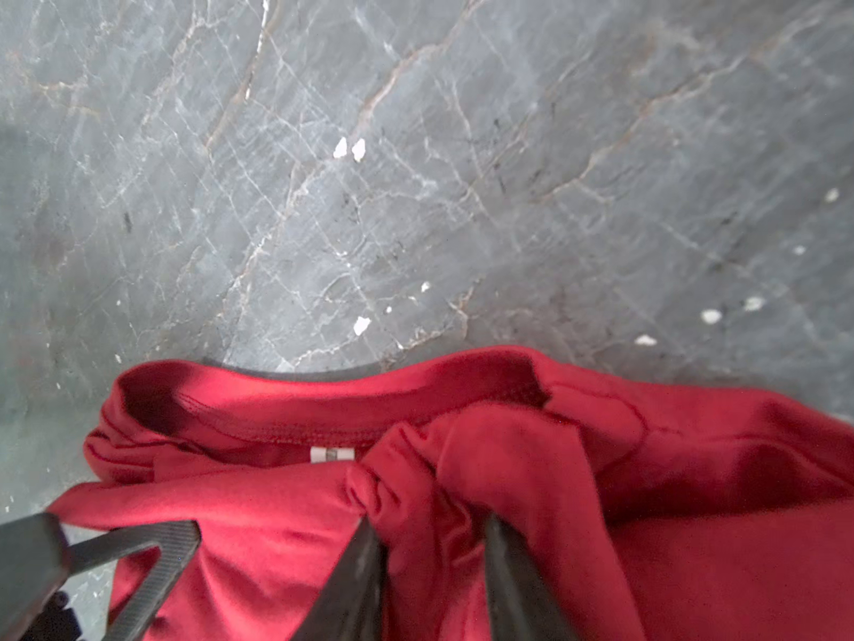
<question>Based on this wrist cam shot, is the small white label left of where the TCP is now? (Y/N)</question>
<answer>Y.</answer>
<question>Robot, is the darker red t-shirt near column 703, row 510 under 80 millimetres from your finger tips? (Y/N)</question>
<answer>Y.</answer>
<question>how far ahead of the gripper tips is the small white label along its axis
In mm, please. Use a full sentence.</question>
<answer>Projected onto the approach axis, the distance from the fingertips to the small white label comes to 29 millimetres.</answer>
